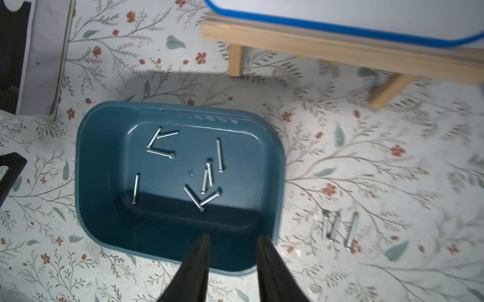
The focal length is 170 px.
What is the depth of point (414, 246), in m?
0.212
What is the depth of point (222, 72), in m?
0.245
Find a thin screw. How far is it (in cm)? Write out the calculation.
Location: (352, 234)
Edges: (347, 249), (357, 212)
Size in pixels = sqrt((357 - 347)^2 + (249 - 212)^2) = 38 px
Physical size: about 4.7 cm
Depth = focal length * physical size / size in pixels = 170 * 4.7 / 38 = 21.0 cm
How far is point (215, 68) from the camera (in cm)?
24.7
